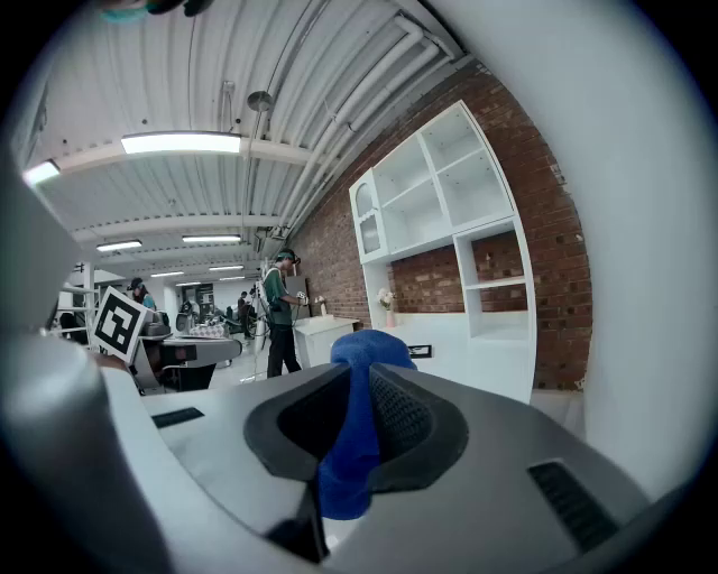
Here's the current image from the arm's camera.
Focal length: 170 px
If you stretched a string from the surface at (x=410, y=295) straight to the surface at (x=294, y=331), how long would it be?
1.58 metres
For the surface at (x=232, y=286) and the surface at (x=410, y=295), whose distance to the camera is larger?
The surface at (x=232, y=286)
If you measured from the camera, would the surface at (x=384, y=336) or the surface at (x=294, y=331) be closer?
The surface at (x=384, y=336)
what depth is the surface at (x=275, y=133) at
1.44 metres
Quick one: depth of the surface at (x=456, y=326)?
0.95 metres
